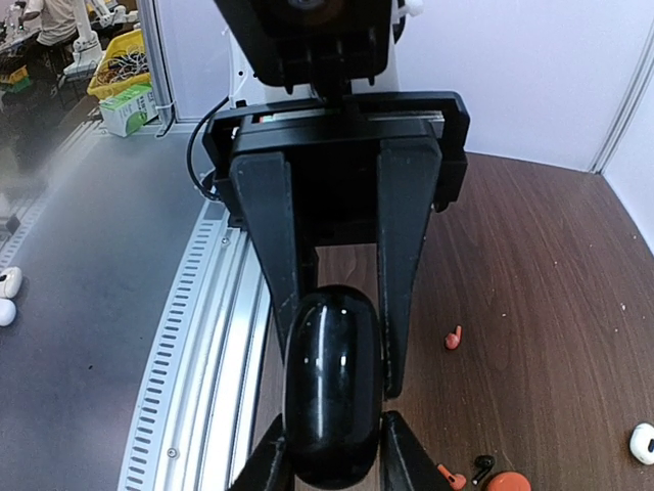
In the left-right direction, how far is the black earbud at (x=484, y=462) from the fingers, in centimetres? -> right 15.0 centimetres
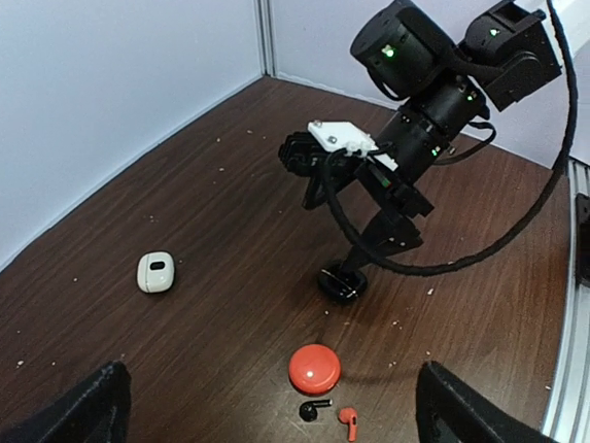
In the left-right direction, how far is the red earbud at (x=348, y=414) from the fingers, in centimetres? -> right 7.0 centimetres
